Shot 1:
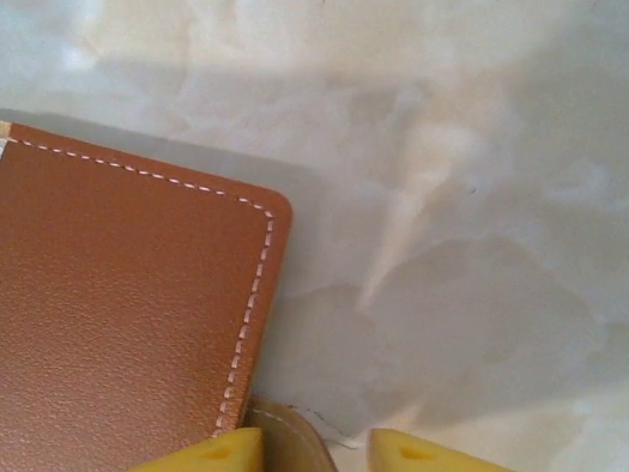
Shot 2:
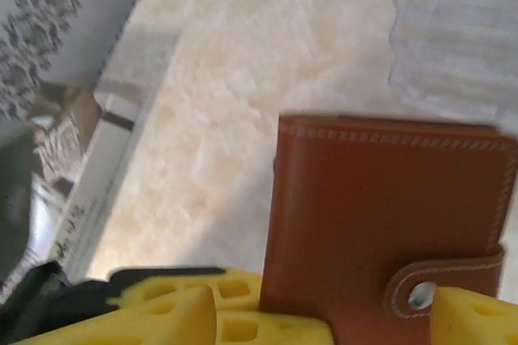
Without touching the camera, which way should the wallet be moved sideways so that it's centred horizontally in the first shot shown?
right
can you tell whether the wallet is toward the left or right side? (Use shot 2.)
right
